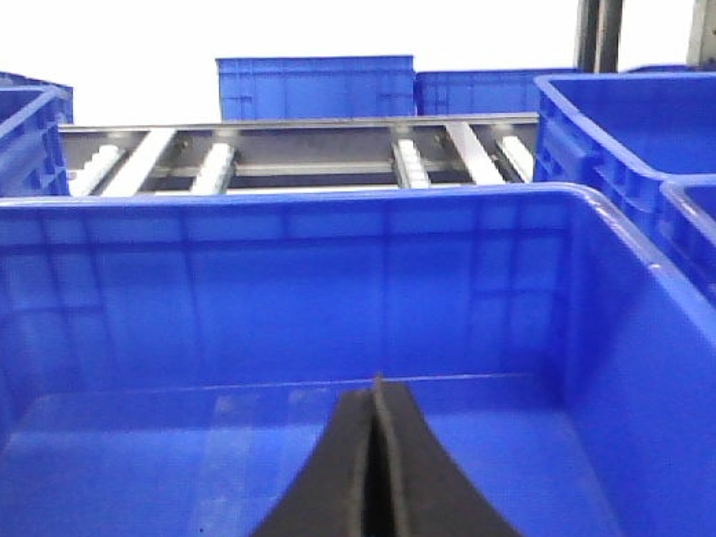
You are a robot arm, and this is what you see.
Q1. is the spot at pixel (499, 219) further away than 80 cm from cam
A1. No.

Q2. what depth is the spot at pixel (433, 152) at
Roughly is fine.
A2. Approximately 103 cm.

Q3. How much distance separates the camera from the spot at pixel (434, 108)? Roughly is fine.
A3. Approximately 152 cm.

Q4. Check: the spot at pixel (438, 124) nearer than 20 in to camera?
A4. No.

